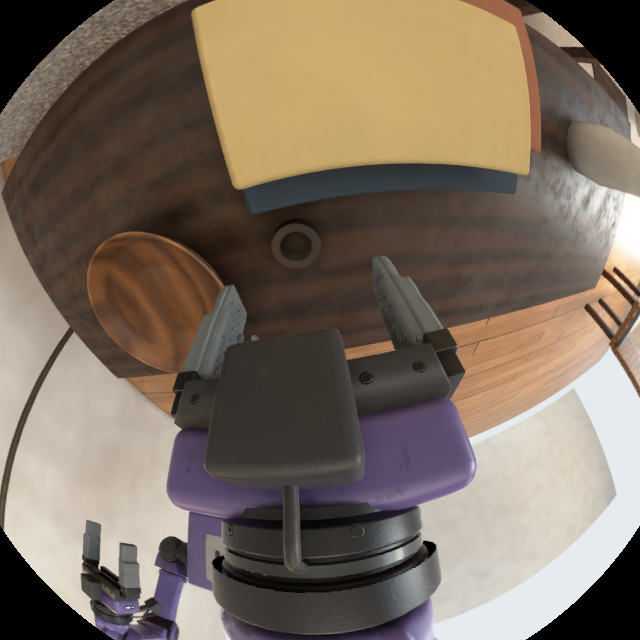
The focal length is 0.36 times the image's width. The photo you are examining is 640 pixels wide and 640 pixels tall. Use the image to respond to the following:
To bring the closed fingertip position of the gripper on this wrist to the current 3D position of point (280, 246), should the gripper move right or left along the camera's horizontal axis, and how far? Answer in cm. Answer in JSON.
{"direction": "left", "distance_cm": 2.9}

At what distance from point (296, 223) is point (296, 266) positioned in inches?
1.81

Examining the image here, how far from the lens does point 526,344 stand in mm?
1174

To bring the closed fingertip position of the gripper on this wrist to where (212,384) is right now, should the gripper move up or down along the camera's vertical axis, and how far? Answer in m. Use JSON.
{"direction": "down", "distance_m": 0.047}

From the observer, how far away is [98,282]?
7.44 inches

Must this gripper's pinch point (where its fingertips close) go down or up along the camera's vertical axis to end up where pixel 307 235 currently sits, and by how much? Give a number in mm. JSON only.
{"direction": "up", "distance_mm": 57}

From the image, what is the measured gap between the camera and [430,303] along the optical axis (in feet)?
0.984

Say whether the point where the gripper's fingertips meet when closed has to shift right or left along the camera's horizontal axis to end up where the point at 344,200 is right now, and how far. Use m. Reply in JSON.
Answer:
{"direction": "right", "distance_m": 0.034}

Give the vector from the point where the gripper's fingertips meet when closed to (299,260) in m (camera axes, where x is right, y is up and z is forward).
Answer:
(-0.010, 0.037, 0.069)

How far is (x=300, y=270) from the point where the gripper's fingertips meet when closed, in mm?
102

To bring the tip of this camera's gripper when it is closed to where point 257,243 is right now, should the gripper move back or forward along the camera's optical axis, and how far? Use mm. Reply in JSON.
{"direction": "forward", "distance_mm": 69}

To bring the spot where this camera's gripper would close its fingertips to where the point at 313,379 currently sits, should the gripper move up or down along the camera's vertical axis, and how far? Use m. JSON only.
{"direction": "down", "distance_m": 0.035}

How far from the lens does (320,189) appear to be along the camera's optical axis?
0.163 meters

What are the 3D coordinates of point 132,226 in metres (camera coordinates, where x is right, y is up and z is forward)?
(-0.215, 0.107, 0.185)

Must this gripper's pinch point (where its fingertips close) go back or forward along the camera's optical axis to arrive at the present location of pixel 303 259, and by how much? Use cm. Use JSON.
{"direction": "forward", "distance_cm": 6.8}

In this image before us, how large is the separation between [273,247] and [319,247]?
45 millimetres

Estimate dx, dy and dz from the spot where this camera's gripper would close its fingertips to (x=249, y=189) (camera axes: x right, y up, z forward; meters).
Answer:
(-0.046, 0.081, 0.001)

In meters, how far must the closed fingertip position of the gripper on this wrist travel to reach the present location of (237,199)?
0.121

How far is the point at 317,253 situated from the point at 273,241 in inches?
1.77

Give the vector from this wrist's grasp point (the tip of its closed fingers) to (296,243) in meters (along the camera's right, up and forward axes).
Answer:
(-0.014, 0.057, 0.074)
